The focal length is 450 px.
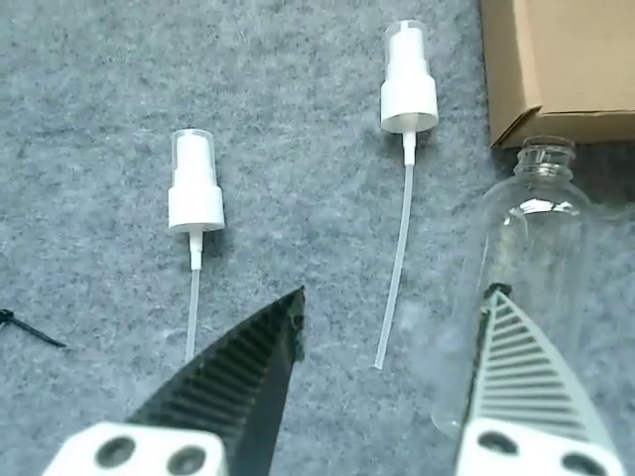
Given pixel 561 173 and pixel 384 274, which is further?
pixel 384 274

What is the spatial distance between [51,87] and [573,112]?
22.2 cm

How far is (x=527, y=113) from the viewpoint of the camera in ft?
0.491

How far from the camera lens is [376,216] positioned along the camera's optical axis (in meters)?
0.189

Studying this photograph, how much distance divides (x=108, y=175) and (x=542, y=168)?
18.1cm

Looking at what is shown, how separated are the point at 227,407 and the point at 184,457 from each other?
0.62 inches

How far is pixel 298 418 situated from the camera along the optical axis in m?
0.186

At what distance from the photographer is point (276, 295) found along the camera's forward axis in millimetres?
192

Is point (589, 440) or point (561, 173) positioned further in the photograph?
point (561, 173)

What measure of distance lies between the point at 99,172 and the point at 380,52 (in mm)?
138

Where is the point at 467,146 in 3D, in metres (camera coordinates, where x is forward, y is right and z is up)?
(0.188, 0.063, 0.038)

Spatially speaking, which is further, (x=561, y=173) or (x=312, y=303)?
(x=312, y=303)

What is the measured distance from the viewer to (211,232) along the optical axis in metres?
0.197

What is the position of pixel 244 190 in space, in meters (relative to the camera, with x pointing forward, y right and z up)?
(0.197, -0.032, 0.020)

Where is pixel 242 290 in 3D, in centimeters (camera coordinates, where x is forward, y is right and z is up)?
(19.3, -3.2, -2.3)

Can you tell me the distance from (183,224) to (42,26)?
132 millimetres

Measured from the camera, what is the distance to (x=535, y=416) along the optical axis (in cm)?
8.1

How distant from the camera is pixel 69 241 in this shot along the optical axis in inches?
8.07

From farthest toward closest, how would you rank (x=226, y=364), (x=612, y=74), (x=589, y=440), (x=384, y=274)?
(x=384, y=274)
(x=612, y=74)
(x=226, y=364)
(x=589, y=440)

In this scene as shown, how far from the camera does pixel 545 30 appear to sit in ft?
0.480

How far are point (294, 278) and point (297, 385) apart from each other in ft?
0.146

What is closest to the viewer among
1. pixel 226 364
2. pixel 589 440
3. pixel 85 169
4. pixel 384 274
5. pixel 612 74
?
pixel 589 440

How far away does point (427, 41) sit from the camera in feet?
0.637
